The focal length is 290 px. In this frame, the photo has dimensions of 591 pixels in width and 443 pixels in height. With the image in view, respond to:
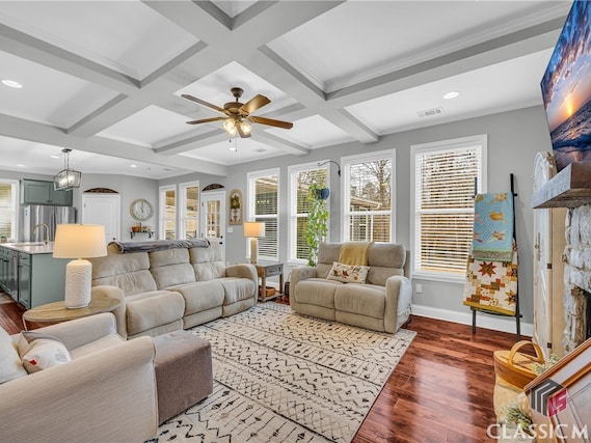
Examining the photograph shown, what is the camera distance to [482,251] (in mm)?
3423

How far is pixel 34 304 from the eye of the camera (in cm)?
395

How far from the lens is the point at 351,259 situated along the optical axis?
4.13m

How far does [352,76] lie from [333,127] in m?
1.44

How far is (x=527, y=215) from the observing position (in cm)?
340

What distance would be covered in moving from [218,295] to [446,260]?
3.01 metres

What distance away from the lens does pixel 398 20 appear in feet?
6.63

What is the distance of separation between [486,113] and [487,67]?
115cm

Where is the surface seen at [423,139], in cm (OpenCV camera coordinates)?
(174, -113, 406)

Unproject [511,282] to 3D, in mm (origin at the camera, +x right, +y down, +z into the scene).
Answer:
(2366, 674, 3288)

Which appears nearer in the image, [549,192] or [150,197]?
[549,192]

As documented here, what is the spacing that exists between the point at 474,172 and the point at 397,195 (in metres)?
0.96

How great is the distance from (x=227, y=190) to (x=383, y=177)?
3.46 metres

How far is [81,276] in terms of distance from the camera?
7.46 feet

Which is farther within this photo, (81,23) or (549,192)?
(81,23)

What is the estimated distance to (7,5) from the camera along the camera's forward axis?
1.77 m

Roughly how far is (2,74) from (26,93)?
399 mm

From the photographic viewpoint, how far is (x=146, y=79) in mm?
2549

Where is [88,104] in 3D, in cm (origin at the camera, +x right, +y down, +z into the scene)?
(-236, -134, 320)

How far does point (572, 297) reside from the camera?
179 centimetres

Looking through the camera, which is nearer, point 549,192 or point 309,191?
point 549,192

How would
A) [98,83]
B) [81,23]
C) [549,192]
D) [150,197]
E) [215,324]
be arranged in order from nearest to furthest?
[549,192]
[81,23]
[98,83]
[215,324]
[150,197]

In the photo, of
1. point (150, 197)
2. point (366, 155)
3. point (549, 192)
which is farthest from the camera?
point (150, 197)
